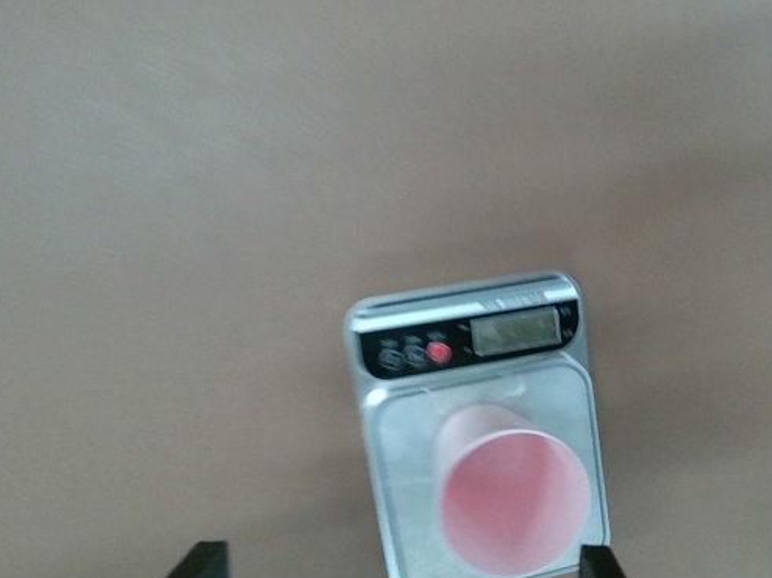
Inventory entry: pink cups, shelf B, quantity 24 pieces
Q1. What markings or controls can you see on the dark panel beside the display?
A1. The dark panel has a row of round buttons, one of them red, with small pale markings near them.

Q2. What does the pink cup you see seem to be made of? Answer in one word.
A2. Plastic

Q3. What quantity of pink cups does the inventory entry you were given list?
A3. The entry lists 24 pieces.

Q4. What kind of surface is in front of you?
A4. A plain brownish-beige surface

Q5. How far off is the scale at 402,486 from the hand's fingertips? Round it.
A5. roughly 19 centimeters

